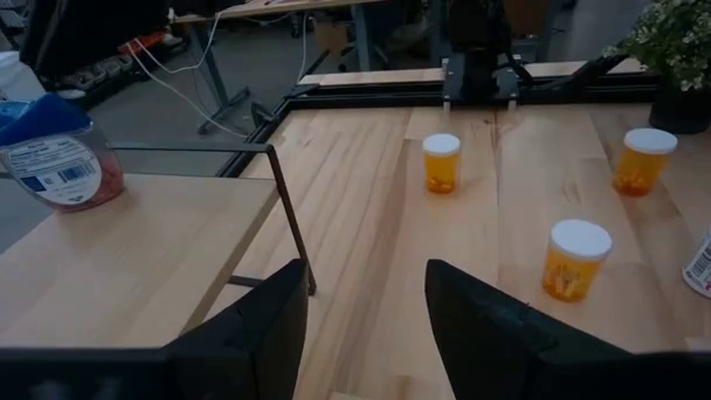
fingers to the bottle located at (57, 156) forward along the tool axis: 18 cm
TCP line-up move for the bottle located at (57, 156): 22 cm left, 0 cm up
